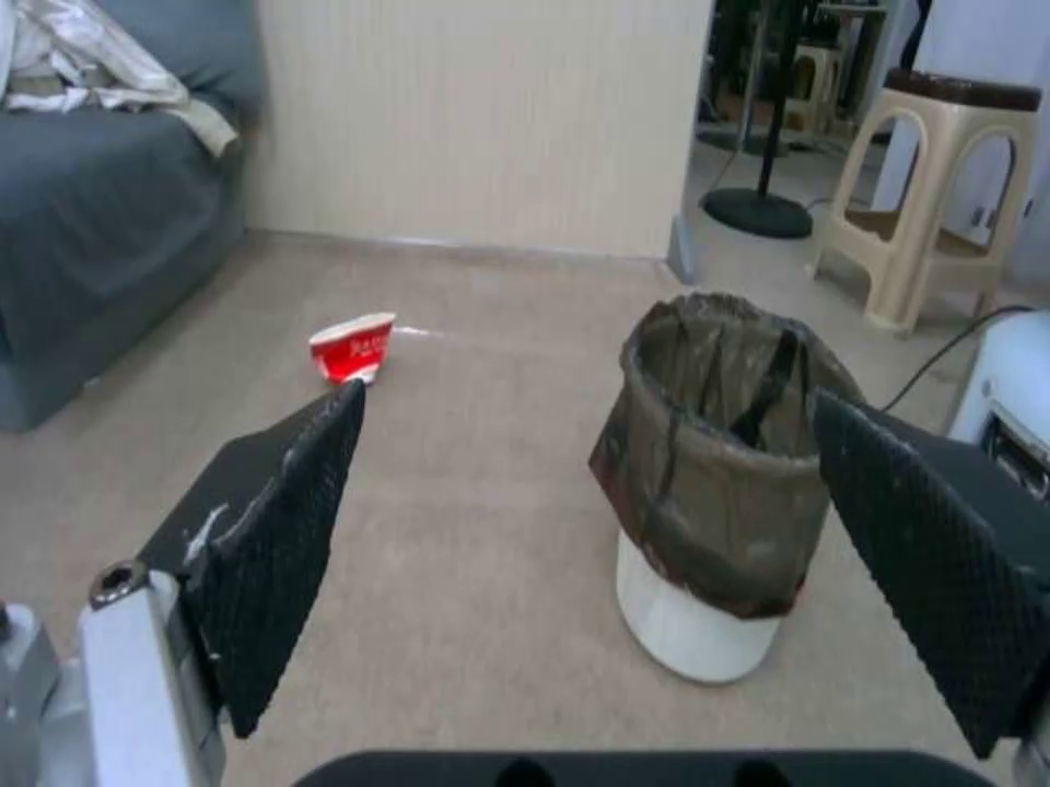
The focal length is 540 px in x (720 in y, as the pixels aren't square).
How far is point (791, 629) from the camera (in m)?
0.630
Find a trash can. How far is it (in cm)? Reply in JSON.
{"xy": [718, 482], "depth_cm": 46.5}
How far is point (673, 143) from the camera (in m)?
1.421
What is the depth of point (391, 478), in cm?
76.6
